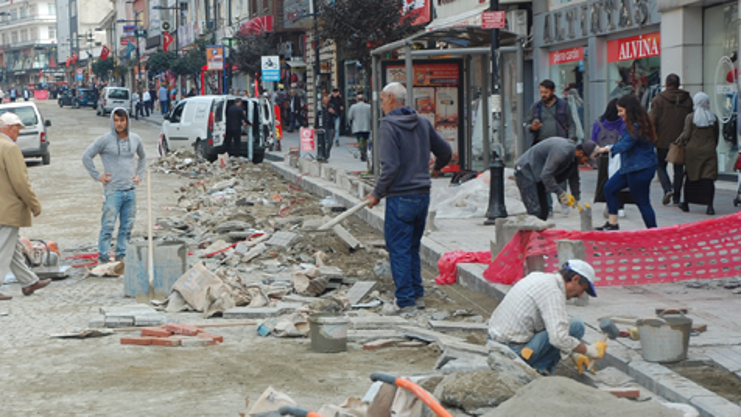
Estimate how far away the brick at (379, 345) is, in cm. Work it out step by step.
Edges: (362, 347), (401, 339)
Actual size ≈ 27.1 cm
Size in pixels = √((401 − 362)² + (347 − 339)²) = 40 px
Focal length ≈ 1080 px
Depth = focal length × actual size ÷ size in pixels = 1080 × 27.1 ÷ 40 = 731.7 cm
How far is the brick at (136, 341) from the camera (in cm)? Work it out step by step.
Edges: (120, 341), (152, 341)
Actual size ≈ 22.5 cm
Size in pixels = 152 − 120 = 32 px
Depth = focal length × actual size ÷ size in pixels = 1080 × 22.5 ÷ 32 = 759.4 cm
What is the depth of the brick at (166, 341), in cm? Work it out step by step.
Edges: (151, 341), (180, 341)
Actual size ≈ 20.0 cm
Size in pixels = 180 − 151 = 29 px
Depth = focal length × actual size ÷ size in pixels = 1080 × 20.0 ÷ 29 = 744.8 cm
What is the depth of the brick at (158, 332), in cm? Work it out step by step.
Edges: (141, 332), (171, 332)
Actual size ≈ 21.4 cm
Size in pixels = 171 − 141 = 30 px
Depth = focal length × actual size ÷ size in pixels = 1080 × 21.4 ÷ 30 = 770.4 cm
